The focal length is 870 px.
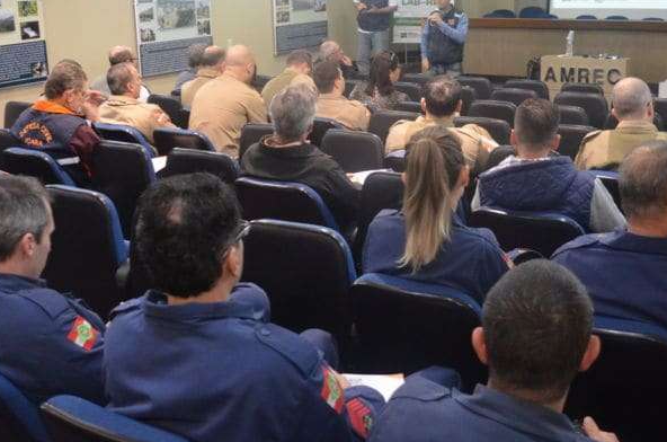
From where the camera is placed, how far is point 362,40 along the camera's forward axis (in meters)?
11.0

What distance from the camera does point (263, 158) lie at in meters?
3.72

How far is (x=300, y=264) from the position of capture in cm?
275

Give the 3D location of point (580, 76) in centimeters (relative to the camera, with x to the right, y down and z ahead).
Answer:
(265, -155, 919)

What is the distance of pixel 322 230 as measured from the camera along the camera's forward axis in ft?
8.74

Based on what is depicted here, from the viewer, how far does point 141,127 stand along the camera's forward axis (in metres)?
5.28

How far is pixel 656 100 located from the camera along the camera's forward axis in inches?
239

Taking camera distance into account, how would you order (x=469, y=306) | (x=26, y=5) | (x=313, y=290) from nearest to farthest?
(x=469, y=306) → (x=313, y=290) → (x=26, y=5)

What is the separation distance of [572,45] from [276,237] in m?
7.91

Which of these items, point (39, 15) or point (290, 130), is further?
point (39, 15)

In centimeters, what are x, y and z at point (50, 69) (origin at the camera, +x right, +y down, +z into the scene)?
(-256, -137, 784)

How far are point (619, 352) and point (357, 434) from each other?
67 centimetres

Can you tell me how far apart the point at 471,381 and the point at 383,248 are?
19.1 inches

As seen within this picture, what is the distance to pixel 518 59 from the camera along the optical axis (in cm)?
1029

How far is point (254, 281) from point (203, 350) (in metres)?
1.20

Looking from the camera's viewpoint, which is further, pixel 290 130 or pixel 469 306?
pixel 290 130

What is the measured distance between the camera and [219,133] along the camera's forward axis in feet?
17.3

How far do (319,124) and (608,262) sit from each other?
3.06 metres

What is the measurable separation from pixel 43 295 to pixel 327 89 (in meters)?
3.61

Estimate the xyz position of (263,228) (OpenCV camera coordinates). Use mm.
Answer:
(-219, 22, 2718)

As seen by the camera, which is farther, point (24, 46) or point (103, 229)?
point (24, 46)

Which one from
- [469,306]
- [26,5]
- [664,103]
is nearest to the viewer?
[469,306]

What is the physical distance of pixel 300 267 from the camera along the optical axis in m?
2.76
